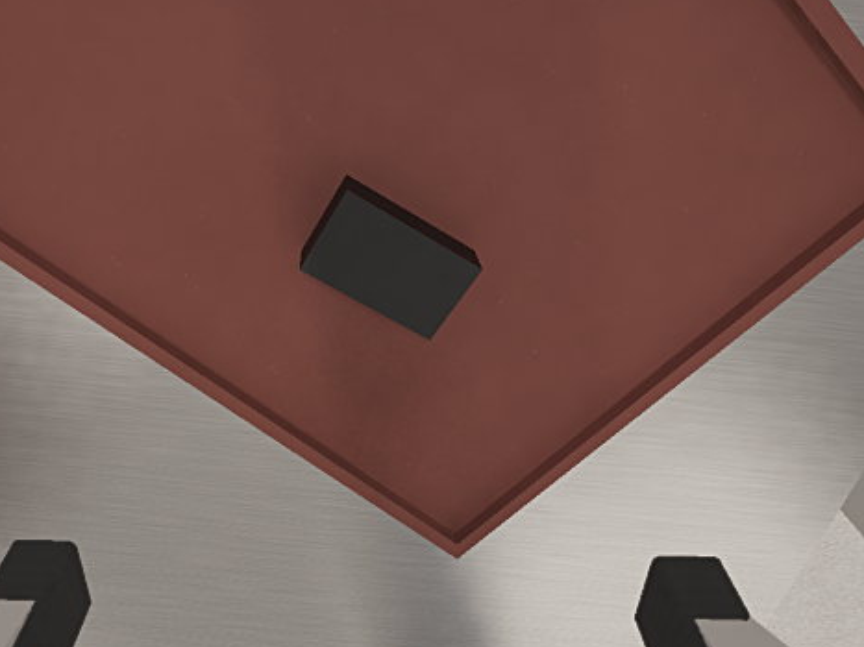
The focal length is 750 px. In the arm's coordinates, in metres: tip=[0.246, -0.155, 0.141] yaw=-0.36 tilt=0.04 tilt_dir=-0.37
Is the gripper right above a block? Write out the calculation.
Block: at (389, 259)
Going straight down, the gripper lands at: (343, 158)
Offset right in the picture ≈ 0.015 m
Offset up in the picture ≈ -0.029 m
Picture right, in the arm's axes = (cos(yaw), sin(yaw)) = (cos(-0.36), sin(-0.36)) = (0.936, -0.352)
Picture up, in the arm's axes = (-sin(yaw), cos(yaw)) = (0.352, 0.936)
Move = offset right * picture right + offset up * picture up = 0.015 * (0.936, -0.352) + (-0.029) * (0.352, 0.936) = (0.004, -0.032) m
New position = tip + move = (0.246, -0.155) + (0.004, -0.032) = (0.250, -0.187) m
Distance to move = sqrt(0.004^2 + (-0.032)^2) = 0.032 m
Lined up (within 0.02 m)? 0.032 >= 0.02, so no
